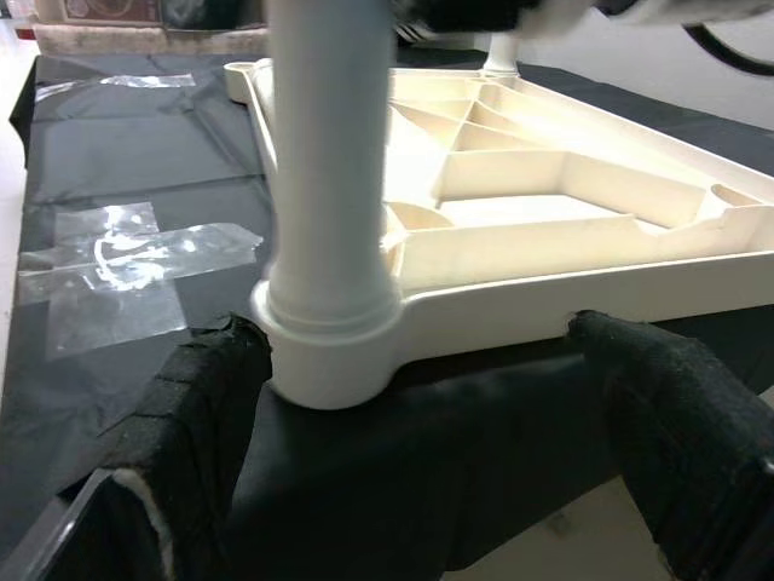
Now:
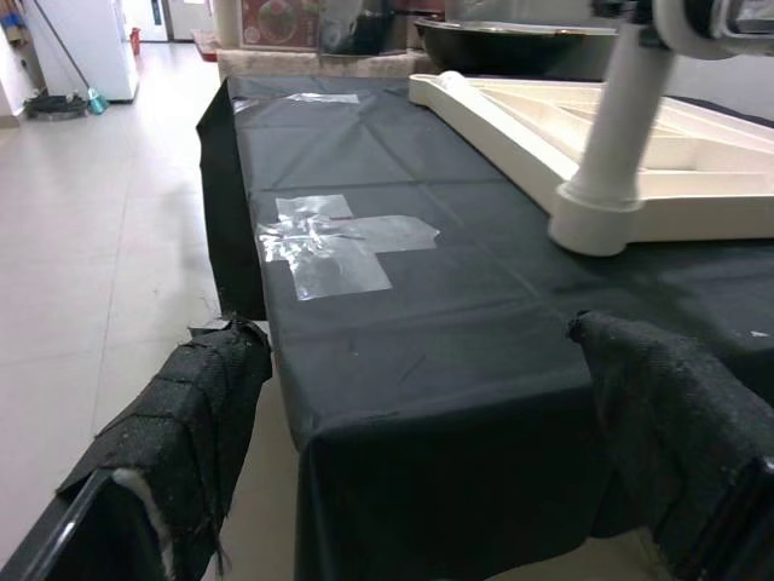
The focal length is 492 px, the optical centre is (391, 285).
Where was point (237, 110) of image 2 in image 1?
[39, 98]
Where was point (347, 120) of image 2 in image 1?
[177, 106]
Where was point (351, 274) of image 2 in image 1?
[134, 313]
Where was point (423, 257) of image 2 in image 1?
[236, 277]
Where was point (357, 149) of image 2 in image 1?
[182, 141]
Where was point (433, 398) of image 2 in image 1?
hidden
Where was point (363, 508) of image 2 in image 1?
out of view
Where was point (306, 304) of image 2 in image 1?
[56, 365]
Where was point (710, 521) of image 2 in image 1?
on the gripper
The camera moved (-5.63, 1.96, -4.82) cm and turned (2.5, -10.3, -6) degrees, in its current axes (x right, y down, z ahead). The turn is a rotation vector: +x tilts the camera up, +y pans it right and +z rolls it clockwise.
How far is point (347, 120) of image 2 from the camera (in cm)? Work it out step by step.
In image 1: (177, 106)
Lens distortion: small
Without the rotation = (177, 106) rotated by (-2.5, 10.3, 6) degrees = (295, 124)
Shift in x = 295 − 347 = -52 px
Pixels from centre = 295 − 391 = -96 px
Depth = (focal length × move right − pixels from centre × move ahead) ÷ shift = (492 × (-5.63) − (-96) × (-4.82)) ÷ (-52) = (-2769.96 − 462.72) ÷ (-52) = -3232.68 ÷ (-52) = 62.2 cm
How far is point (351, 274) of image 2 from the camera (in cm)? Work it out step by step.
In image 1: (134, 313)
Lens distortion: small
Without the rotation = (134, 313) rotated by (-2.5, 10.3, 6) degrees = (235, 311)
Shift in x = 235 − 351 = -116 px
Pixels from centre = 235 − 391 = -156 px
Depth = (focal length × move right − pixels from centre × move ahead) ÷ shift = (492 × (-5.63) − (-156) × (-4.82)) ÷ (-116) = (-2769.96 − 751.92) ÷ (-116) = -3521.88 ÷ (-116) = 30.4 cm
